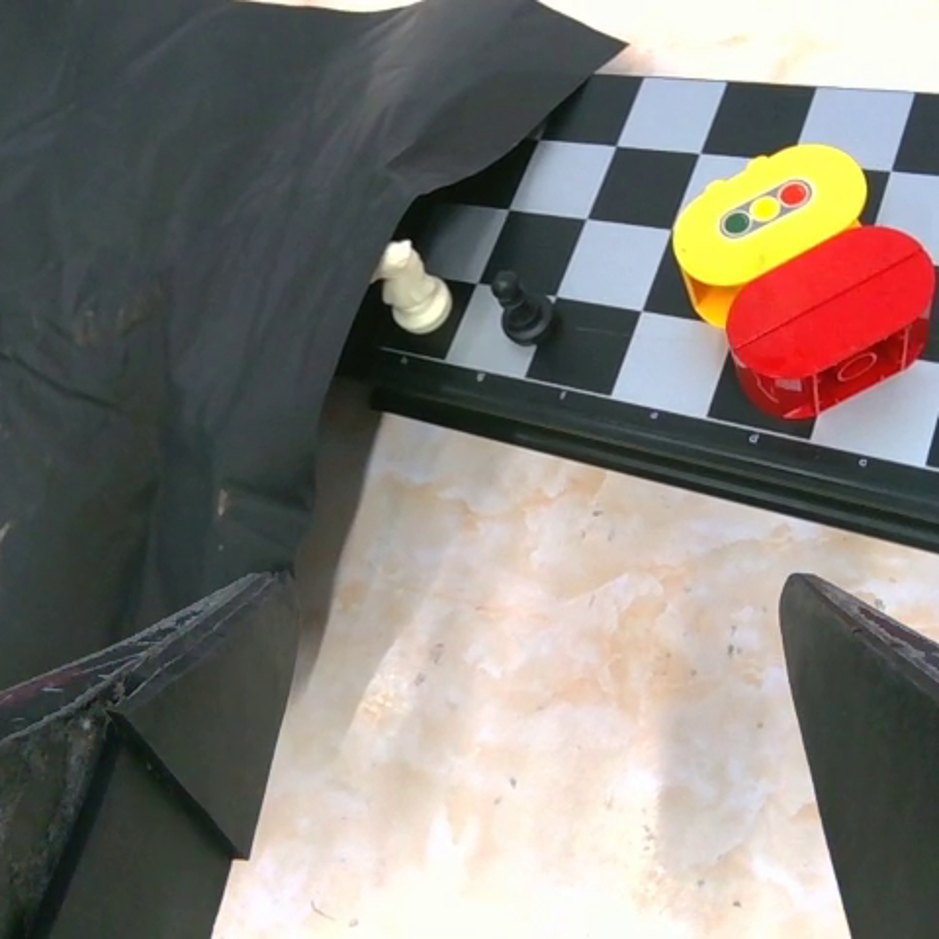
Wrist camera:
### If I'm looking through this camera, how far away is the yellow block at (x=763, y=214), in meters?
0.273 meters.

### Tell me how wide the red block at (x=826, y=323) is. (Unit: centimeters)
6.4 centimeters.

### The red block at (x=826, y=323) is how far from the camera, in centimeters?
25.5 centimeters.

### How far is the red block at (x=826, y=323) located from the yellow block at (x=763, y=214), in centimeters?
4.5 centimeters.

